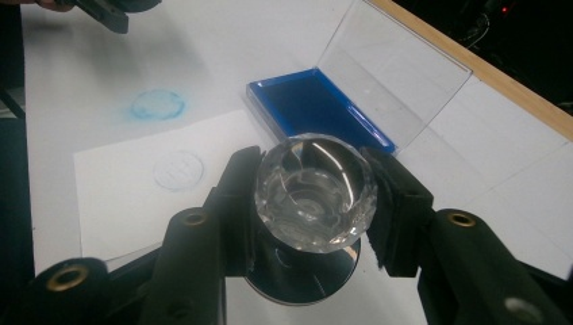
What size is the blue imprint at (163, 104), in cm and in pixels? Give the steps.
Actual size: about 5.0 cm
Edge pixels: (131, 104), (185, 104)
Apparent size = 185 - 131 = 54 px
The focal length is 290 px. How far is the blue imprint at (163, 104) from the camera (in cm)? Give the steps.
Depth = focal length * actual size / apparent size = 290 * 5.0 / 54 = 26.9 cm
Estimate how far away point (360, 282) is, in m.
0.197
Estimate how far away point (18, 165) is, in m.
0.255
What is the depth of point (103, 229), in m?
0.198
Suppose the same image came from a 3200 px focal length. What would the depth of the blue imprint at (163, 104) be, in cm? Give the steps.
Depth = focal length * actual size / apparent size = 3200 * 5.0 / 54 = 296.3 cm
